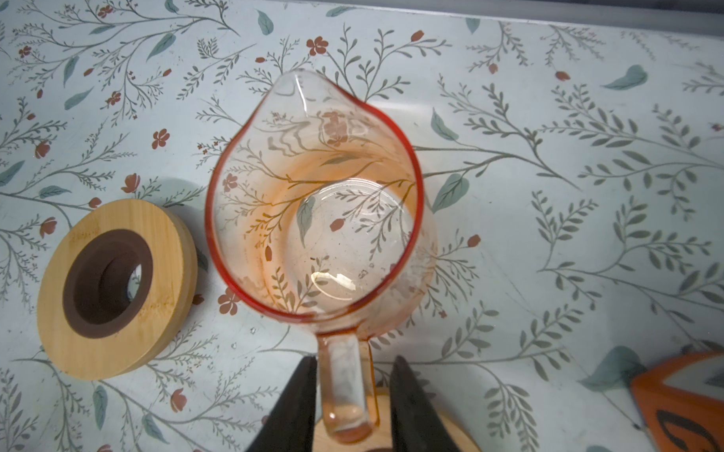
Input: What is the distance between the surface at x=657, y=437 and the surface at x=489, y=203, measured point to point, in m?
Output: 0.123
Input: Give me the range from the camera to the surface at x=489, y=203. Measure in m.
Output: 0.166
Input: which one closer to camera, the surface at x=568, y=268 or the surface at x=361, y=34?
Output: surface at x=568, y=268
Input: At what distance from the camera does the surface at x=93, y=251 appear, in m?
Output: 0.162
